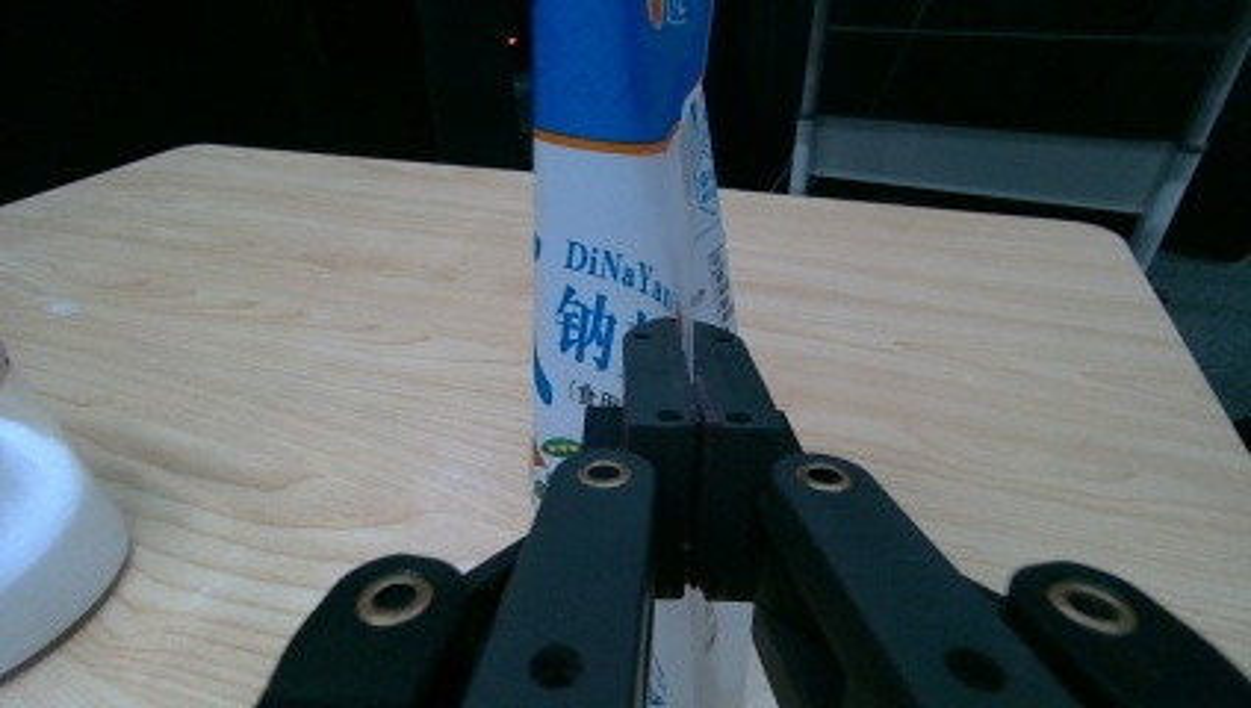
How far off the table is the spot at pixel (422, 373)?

Roughly 0 millimetres.

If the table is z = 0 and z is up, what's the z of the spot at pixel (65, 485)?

Roughly 36 millimetres.

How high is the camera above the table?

Roughly 170 millimetres.

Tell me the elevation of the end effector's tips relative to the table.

Roughly 101 millimetres.

